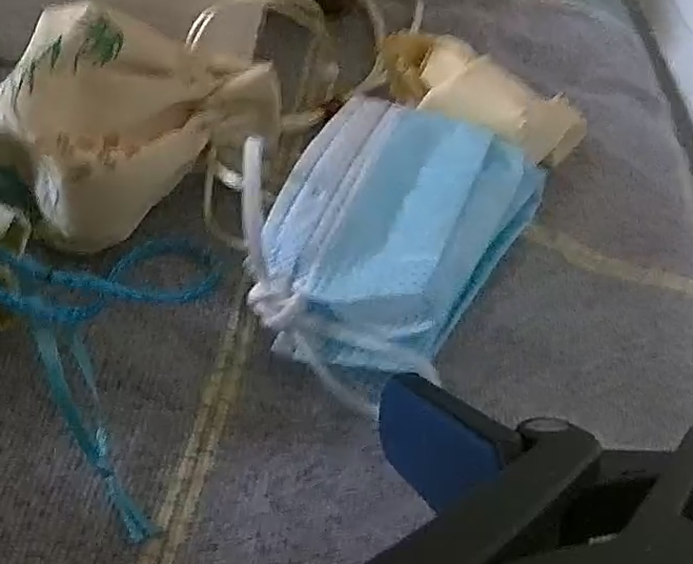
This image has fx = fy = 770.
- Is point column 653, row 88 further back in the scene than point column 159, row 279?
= Yes.
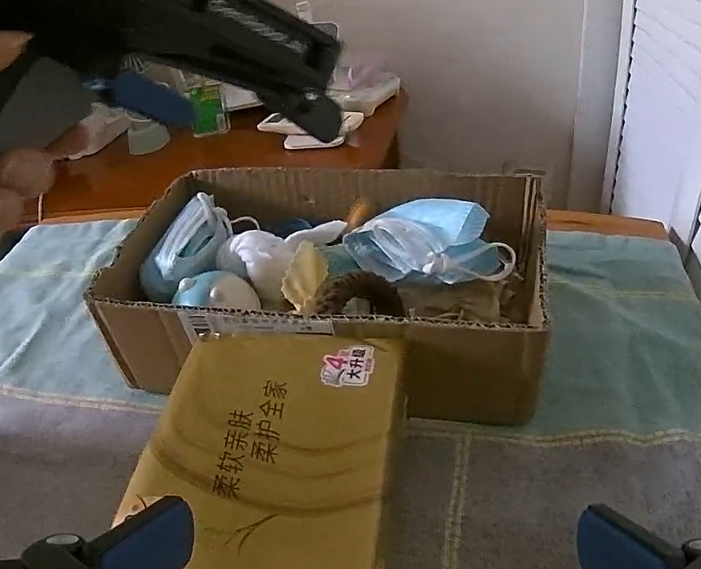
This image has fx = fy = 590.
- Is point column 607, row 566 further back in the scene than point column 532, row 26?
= No.
